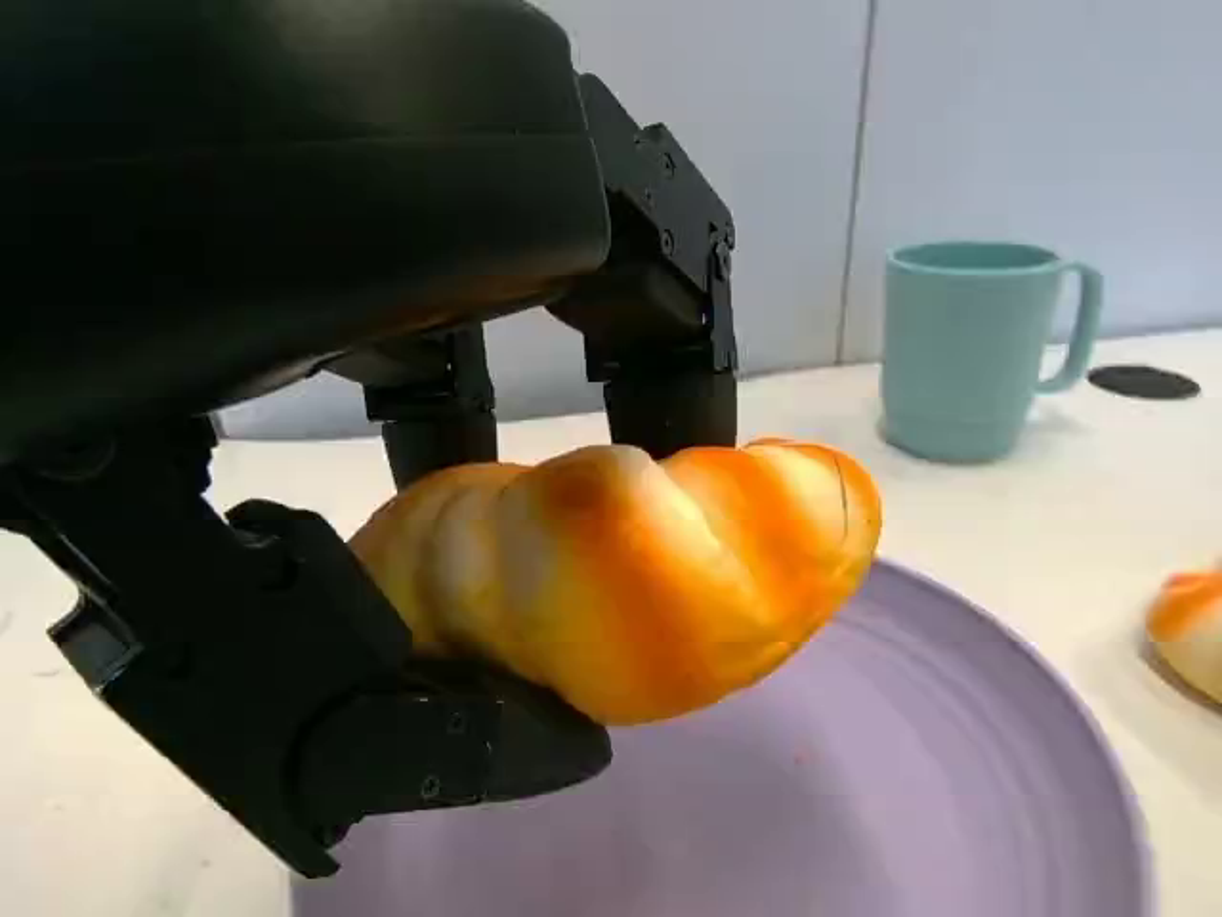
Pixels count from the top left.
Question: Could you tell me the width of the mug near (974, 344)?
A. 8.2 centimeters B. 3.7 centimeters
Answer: A

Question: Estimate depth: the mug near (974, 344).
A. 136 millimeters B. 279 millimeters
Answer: B

